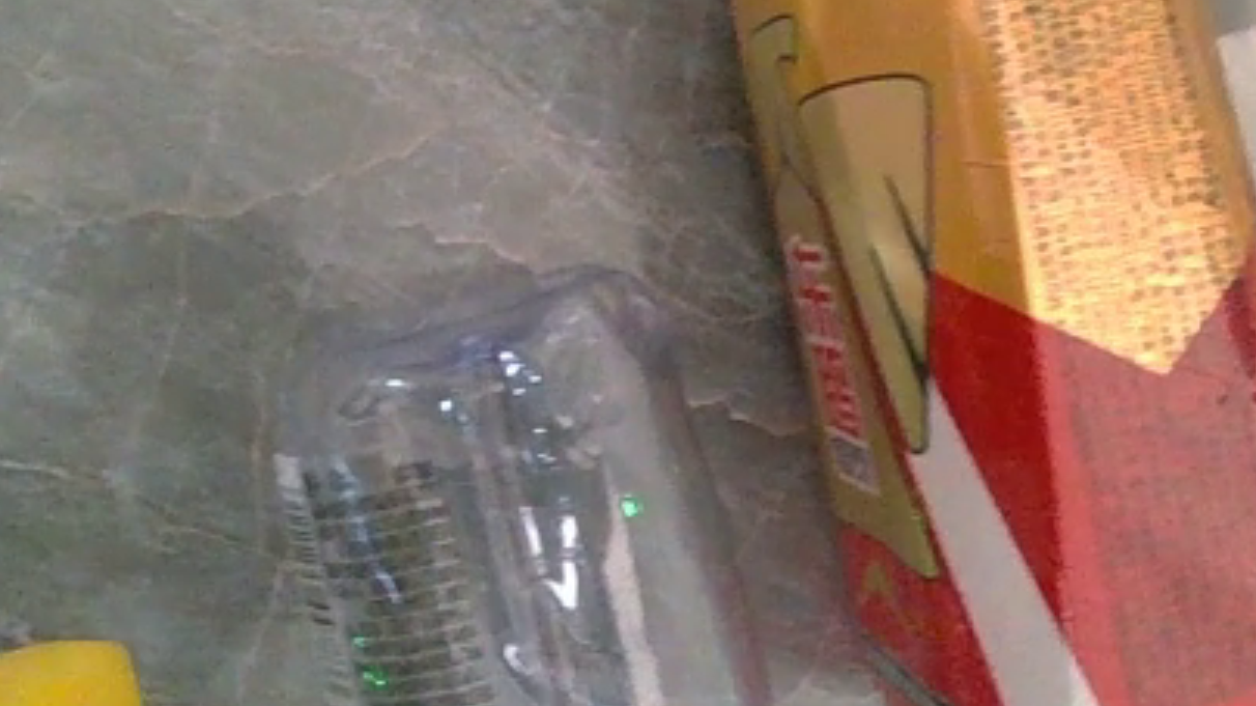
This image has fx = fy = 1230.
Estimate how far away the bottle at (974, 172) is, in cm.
17.1
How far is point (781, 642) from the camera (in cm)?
20.7
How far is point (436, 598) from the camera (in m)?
0.135
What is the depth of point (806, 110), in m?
0.166
